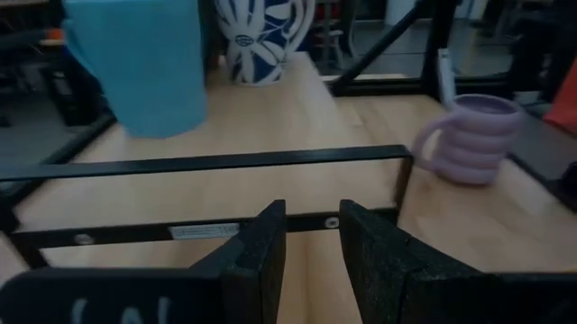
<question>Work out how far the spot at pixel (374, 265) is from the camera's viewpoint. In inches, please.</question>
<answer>2.9 in</answer>
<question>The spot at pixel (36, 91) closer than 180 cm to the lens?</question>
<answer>Nope</answer>
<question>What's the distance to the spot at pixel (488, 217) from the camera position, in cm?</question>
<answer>35.4 cm</answer>
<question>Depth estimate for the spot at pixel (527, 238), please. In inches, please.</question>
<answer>12.8 in</answer>
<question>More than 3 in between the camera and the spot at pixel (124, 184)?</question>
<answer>Yep</answer>
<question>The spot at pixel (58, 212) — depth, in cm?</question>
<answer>15.5 cm</answer>
